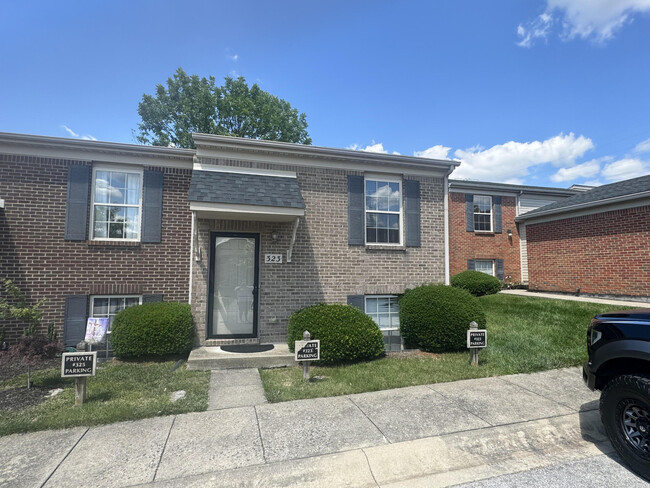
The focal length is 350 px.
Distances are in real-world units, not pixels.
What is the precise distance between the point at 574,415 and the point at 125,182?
28.7ft

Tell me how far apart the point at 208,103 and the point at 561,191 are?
21.2m

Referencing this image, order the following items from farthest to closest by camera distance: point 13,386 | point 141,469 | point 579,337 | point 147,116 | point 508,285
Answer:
point 147,116 > point 508,285 > point 579,337 > point 13,386 > point 141,469

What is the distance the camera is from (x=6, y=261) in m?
6.71

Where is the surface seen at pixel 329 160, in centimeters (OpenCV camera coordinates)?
(11, -198, 820)

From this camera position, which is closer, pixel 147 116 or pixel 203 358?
pixel 203 358

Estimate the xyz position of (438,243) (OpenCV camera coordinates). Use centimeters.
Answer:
(291, -1, 888)

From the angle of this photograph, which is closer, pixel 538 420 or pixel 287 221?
pixel 538 420

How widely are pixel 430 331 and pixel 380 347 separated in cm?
125

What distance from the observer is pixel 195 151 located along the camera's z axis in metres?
7.50

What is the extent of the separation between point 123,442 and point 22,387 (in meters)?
2.78

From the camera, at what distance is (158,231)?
7453 millimetres

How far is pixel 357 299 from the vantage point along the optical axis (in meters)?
8.18

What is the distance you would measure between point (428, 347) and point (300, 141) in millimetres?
19884

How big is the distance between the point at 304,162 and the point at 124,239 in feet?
14.0

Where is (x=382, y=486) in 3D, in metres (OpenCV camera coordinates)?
(0.50, 2.12, 3.03)

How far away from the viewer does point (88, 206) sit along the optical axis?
23.4 feet

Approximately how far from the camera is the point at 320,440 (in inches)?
143

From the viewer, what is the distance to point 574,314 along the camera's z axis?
874 cm

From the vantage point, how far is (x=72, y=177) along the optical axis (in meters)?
7.06

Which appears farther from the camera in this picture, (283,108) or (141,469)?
(283,108)

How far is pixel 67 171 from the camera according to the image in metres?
7.09

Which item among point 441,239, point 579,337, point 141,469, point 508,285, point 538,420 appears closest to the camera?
point 141,469
